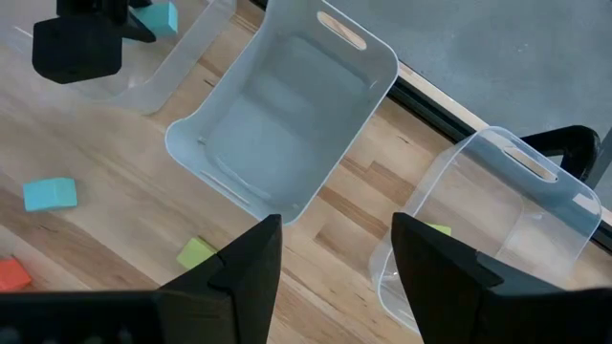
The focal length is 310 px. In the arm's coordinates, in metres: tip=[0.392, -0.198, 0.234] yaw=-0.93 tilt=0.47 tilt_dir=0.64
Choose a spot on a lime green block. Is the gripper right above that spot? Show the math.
Lime green block: pixel (196, 252)
Spot straight below the gripper: (321, 212)
Offset right in the image ≈ -0.135 m
Offset up in the image ≈ -0.044 m
Image right, in the arm's axes = (cos(yaw), sin(yaw)) = (cos(-0.93), sin(-0.93)) = (0.598, -0.802)
Image up, in the arm's axes = (-sin(yaw), cos(yaw)) = (0.802, 0.598)
Move = offset right · image right + offset up · image up = -0.135 · (0.598, -0.802) + (-0.044) · (0.802, 0.598) = (-0.116, 0.082) m
Goal = tip + move = (0.392, -0.198) + (-0.116, 0.082) = (0.276, -0.116) m
Length of the move = √((-0.116)² + 0.082²) = 0.142 m
Lined up (within 0.02 m)? 0.142 ≥ 0.02, so no
